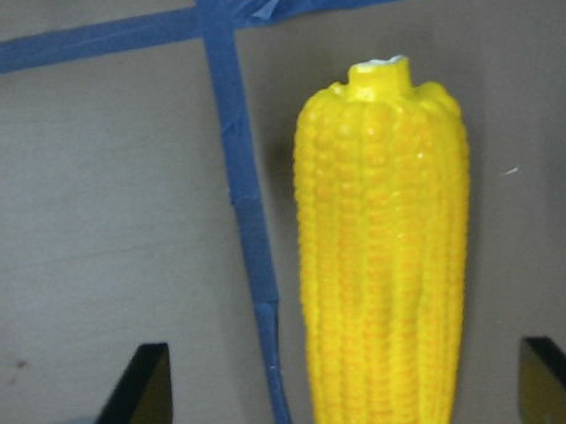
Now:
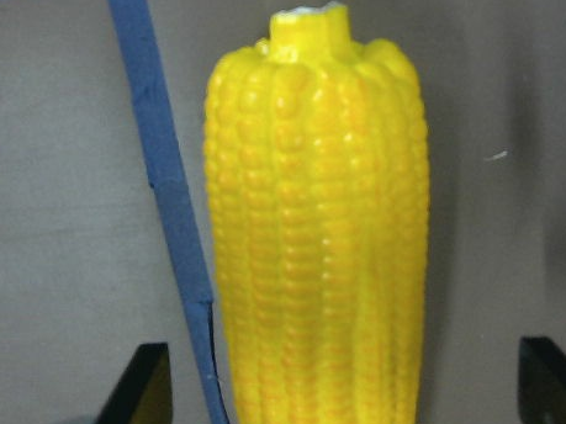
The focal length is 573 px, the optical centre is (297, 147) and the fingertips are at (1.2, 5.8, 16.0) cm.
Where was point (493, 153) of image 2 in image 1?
[508, 169]
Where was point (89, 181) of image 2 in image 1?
[180, 201]
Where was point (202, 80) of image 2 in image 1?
[280, 117]
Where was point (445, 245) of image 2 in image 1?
[476, 243]
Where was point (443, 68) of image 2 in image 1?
[468, 103]
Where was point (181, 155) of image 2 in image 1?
[258, 178]
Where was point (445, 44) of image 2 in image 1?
[469, 85]
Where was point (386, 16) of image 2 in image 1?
[424, 64]
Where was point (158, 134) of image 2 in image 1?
[240, 161]
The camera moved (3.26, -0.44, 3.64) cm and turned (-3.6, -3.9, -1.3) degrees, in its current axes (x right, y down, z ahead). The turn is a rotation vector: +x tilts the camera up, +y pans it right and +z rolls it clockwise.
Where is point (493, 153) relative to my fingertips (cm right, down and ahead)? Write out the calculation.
Same point in image 1: (508, 169)
Lens distortion: small
With the camera's turn undone = (508, 169) rotated by (3.6, 3.9, 1.3) degrees = (553, 138)
Parallax in x = 553 − 493 = 60 px
Pixels from centre = 553 − 297 = 256 px
Depth = (focal length × move right − pixels from centre × move ahead) ÷ parallax = (573 × 3.26 − 256 × 3.64) ÷ 60 = (1867.98 − 931.84) ÷ 60 = 936.14 ÷ 60 = 15.6 cm
Right of the camera = (x − centre x) × depth ÷ focal length = (493 − 297) × 15.6 ÷ 573 = 5.3 cm
Down from the camera = (y − centre y) × depth ÷ focal length = (153 − 147) × 15.6 ÷ 573 = 0.2 cm
From the fingertips = (right, down, depth) − fingertips = (5.3, 0.2, 15.6) − (1.2, 5.8, 16.0) = (4.1, -5.6, -0.4) cm
Between the fingers? no
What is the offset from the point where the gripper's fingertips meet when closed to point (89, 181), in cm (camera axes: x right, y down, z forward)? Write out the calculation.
Same point in image 1: (180, 201)
Lens distortion: small
With the camera's turn undone = (180, 201) rotated by (3.6, 3.9, 1.3) degrees = (220, 162)
Parallax in x = 220 − 89 = 131 px
Pixels from centre = 220 − 297 = -77 px
Depth = (focal length × move right − pixels from centre × move ahead) ÷ parallax = (573 × 3.26 − (-77) × 3.64) ÷ 131 = (1867.98 − (-280.28)) ÷ 131 = 2148.26 ÷ 131 = 16.4 cm
Right of the camera = (x − centre x) × depth ÷ focal length = (89 − 297) × 16.4 ÷ 573 = -6.0 cm
Down from the camera = (y − centre y) × depth ÷ focal length = (181 − 147) × 16.4 ÷ 573 = 1.0 cm
From the fingertips = (right, down, depth) − fingertips = (-6.0, 1.0, 16.4) − (1.2, 5.8, 16.0) = (-7.2, -4.8, 0.4) cm
Between the fingers? no
